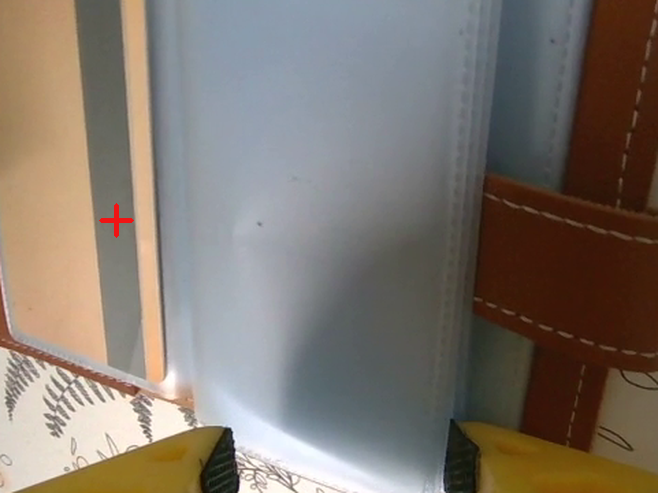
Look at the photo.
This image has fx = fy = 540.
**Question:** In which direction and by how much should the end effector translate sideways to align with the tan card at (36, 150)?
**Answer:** 2.7 in to the left

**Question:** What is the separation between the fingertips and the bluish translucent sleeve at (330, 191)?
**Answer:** 1.8 in

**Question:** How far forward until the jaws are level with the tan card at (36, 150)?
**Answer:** 2.0 in

